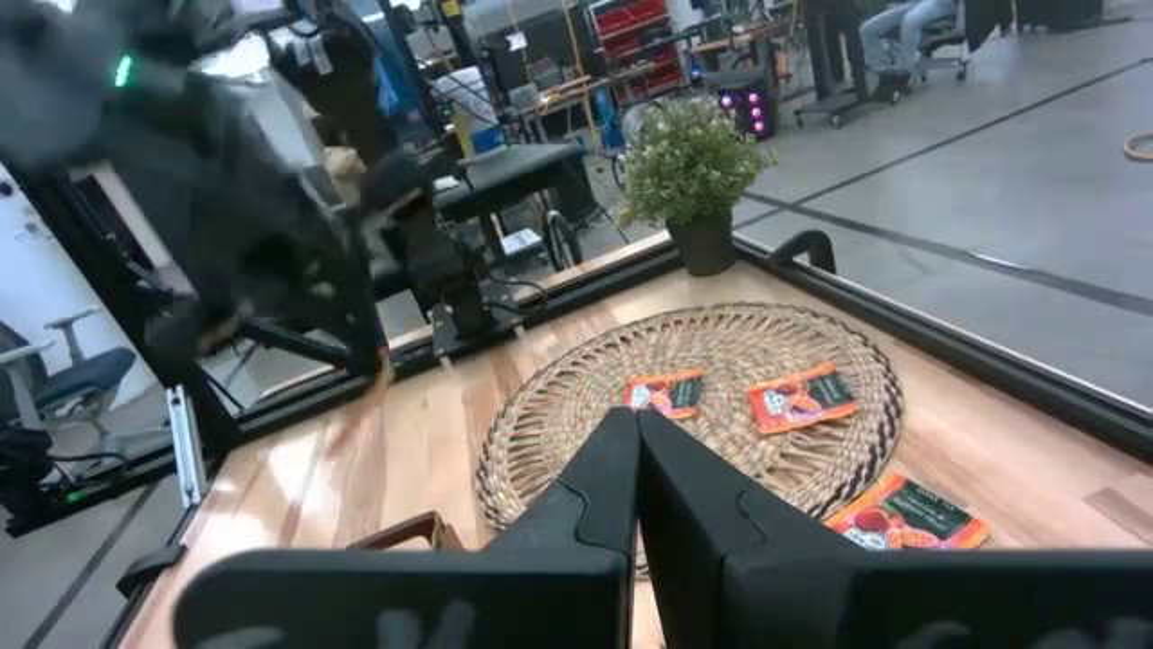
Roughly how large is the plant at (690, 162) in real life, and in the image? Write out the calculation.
Real size ≈ 16.9 cm
Opposite edges: (625, 159), (765, 166)
Apparent size = √((765 − 625)² + (166 − 159)²) = 140 px
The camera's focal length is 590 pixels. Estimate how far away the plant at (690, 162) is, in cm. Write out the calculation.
Depth = focal length × real size ÷ apparent size = 590 × 16.9 ÷ 140 = 71.2 cm
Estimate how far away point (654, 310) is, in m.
0.733
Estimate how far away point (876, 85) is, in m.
4.709
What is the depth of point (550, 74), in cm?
441.0
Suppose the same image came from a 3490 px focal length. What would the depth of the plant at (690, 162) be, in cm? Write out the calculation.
Depth = focal length × real size ÷ apparent size = 3490 × 16.9 ÷ 140 = 421.3 cm
